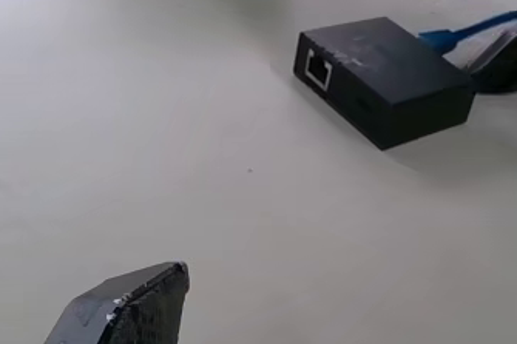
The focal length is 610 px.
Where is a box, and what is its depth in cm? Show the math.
Pixel: (385, 84)
Edge pixels: (317, 28), (445, 129)
Apparent size = √((445 - 317)² + (129 - 28)²) = 163 px
True size ≈ 6.2 cm
Distance = focal length × true size / apparent size = 610 × 6.2 / 163 = 23.2 cm
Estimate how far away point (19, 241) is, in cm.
15.3
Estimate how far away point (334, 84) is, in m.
0.221
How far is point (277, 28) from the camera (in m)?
0.248
